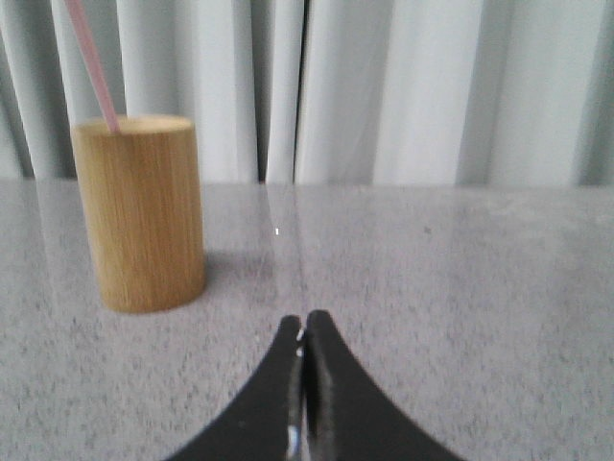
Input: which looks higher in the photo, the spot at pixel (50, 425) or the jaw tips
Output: the jaw tips
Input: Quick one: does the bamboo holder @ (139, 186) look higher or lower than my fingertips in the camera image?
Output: higher
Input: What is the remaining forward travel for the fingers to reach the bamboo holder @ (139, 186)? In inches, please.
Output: 7.9 in
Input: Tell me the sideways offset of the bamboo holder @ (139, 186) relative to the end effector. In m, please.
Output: left 0.113 m
